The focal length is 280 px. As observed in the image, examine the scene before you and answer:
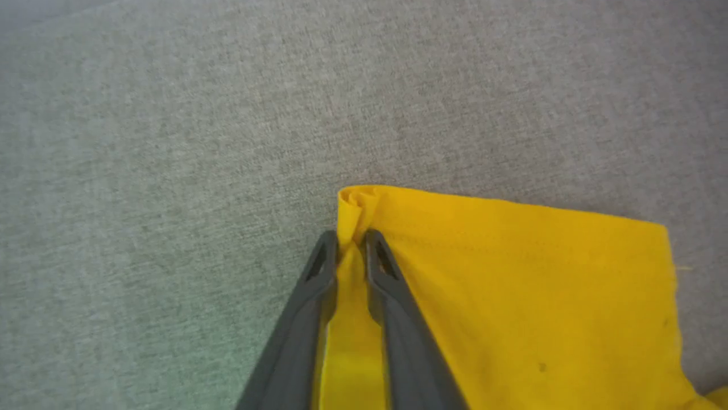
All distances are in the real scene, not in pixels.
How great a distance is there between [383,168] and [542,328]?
0.257 ft

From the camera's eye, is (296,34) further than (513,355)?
Yes

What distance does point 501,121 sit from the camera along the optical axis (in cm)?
11.4

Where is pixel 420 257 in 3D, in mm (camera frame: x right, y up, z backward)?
(20, -20, -95)

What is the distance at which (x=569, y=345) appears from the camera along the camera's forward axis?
92 millimetres

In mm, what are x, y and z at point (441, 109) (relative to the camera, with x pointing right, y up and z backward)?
(32, 36, -113)

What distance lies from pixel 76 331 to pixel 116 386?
0.03m

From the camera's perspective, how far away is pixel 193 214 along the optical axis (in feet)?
0.34

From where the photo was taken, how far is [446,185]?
108 millimetres

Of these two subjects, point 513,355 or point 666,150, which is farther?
point 666,150

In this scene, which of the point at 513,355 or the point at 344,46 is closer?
the point at 513,355

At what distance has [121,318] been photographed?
3.95 inches

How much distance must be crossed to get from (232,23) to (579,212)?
15.6cm

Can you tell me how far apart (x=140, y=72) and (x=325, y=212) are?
95 mm

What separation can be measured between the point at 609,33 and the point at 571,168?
6.7 centimetres

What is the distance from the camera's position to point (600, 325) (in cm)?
9.4

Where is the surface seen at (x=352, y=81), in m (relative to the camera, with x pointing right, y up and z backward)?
(-0.004, 0.047, -0.113)

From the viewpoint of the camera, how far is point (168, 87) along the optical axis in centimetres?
11.0

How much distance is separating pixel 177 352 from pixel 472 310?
107 millimetres

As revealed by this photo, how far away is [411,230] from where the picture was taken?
96mm

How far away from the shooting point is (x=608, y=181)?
0.11 metres
